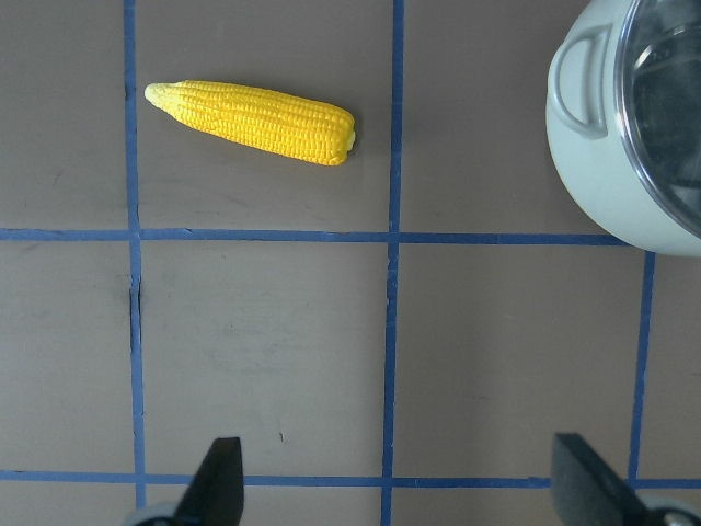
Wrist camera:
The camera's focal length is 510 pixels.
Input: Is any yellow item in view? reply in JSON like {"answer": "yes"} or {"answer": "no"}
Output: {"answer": "yes"}
Input: Tell me whether the hand should shift up or down, as the wrist camera sees it, to point at the corn at (256,118).
Output: up
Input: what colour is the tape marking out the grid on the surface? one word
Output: Blue
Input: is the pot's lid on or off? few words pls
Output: on the pot
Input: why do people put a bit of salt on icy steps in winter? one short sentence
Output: Salt lowers the freezing point of water, so the ice melts and the steps get less slippery.
